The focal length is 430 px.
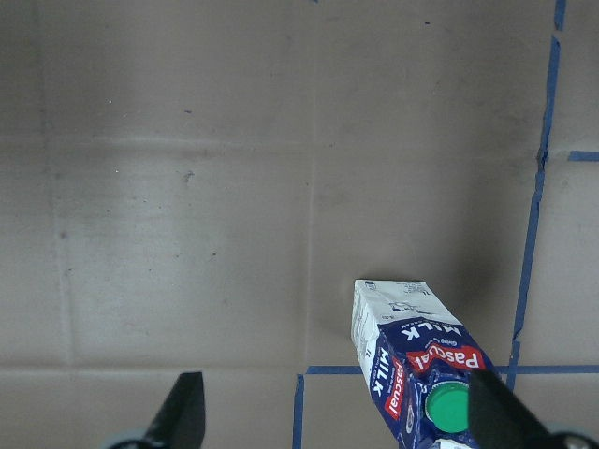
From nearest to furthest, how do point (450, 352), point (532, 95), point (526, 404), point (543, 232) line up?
1. point (450, 352)
2. point (532, 95)
3. point (543, 232)
4. point (526, 404)

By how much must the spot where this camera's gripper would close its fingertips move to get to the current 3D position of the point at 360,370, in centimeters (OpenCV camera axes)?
(5.0, 10.4, 31.5)

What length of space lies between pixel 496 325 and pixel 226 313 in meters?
0.292

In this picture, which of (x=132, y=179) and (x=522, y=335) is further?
(x=522, y=335)

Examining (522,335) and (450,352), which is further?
(522,335)

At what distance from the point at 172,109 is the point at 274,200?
0.130 meters

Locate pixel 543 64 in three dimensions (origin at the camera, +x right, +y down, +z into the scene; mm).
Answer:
(232, -154, 419)

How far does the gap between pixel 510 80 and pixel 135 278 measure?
422mm

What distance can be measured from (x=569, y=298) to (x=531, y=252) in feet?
0.240

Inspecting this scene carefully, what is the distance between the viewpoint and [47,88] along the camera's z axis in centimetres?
40.1

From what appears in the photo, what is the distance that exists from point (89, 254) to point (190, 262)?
0.101 metres

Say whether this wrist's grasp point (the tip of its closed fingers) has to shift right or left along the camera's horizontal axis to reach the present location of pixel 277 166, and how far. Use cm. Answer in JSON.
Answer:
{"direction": "left", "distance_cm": 3.8}

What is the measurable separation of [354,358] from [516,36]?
1.195ft

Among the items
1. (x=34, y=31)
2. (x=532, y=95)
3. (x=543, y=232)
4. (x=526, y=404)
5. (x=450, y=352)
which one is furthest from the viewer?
(x=526, y=404)

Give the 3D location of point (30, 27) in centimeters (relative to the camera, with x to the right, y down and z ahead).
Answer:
(-24.9, -17.6, 39.0)

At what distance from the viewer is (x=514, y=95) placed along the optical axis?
1.390 ft

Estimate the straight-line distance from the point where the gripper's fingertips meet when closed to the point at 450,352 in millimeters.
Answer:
169

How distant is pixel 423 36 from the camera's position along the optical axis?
1.340 ft

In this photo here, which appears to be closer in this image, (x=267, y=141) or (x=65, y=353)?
(x=267, y=141)

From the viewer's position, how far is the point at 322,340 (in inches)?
18.31

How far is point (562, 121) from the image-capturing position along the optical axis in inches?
16.98

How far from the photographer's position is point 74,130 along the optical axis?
1.344 ft

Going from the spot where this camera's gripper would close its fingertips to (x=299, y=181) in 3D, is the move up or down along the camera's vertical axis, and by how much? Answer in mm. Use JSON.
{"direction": "up", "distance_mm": 101}

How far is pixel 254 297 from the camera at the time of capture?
45.2 cm

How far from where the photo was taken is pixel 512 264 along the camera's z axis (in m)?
0.459

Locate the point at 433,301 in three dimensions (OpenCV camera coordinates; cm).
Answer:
(11.9, 7.4, 40.2)

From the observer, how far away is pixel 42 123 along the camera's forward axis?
0.407 meters
